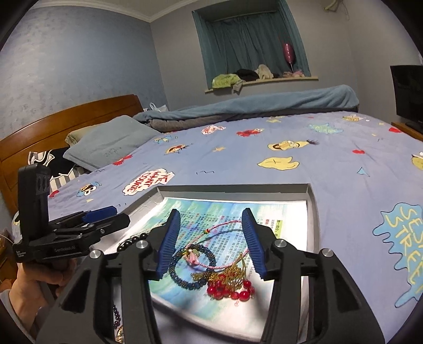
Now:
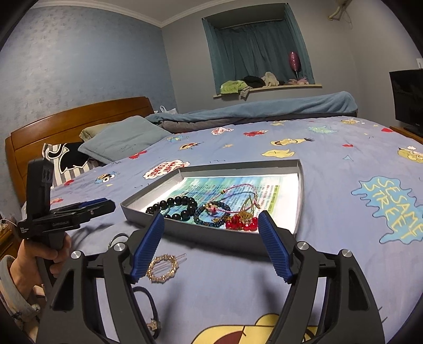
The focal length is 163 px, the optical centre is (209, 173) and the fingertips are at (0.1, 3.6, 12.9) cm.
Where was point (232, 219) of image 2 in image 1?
[216, 280]
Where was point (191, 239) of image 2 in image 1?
[163, 307]
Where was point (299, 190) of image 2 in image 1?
[309, 228]
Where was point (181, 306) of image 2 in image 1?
out of view
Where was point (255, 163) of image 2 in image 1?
[251, 187]
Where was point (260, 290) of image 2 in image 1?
out of view
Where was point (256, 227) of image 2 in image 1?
[247, 298]
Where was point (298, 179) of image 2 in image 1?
[307, 209]
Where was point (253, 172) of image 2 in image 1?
[249, 197]
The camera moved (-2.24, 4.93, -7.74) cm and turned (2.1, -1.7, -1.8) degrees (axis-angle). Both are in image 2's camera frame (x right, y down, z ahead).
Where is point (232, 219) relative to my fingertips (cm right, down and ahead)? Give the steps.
In image 1: (216, 280)
Lens distortion: too large to triangulate
Depth ≈ 20.2 cm
Right of the camera ≈ 3.0 cm
Down from the camera ≈ 5.8 cm
Offset = (right, down, depth) - fingertips = (3.0, 5.8, 20.2) - (0.1, 3.6, 12.9) = (2.9, 2.2, 7.3) cm
Is that point where the fingertips would close? no
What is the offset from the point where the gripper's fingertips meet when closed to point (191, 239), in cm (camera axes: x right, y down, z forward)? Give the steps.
In image 1: (163, 307)
Lens distortion: too large to triangulate
Depth ≈ 18.6 cm
Right of the camera ≈ -2.1 cm
Down from the camera ≈ 8.0 cm
Offset = (right, down, depth) - fingertips = (-2.1, 8.0, 18.6) - (0.1, 3.6, 12.9) = (-2.2, 4.4, 5.7) cm
Is that point where the fingertips would close? no
